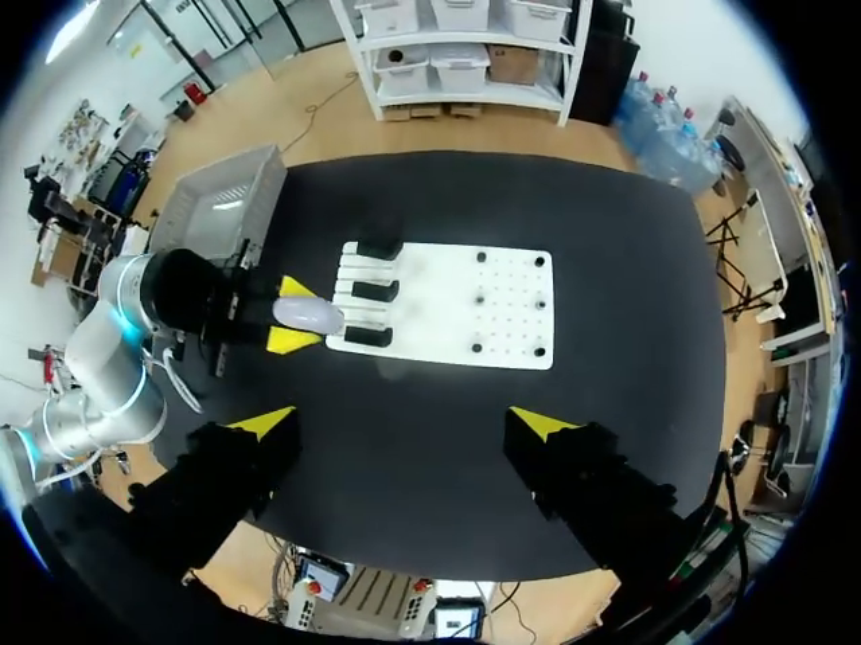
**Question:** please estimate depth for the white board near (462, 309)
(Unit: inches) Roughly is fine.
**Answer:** The camera is 14 in from the white board near (462, 309).

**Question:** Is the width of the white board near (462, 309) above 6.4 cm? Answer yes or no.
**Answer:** yes

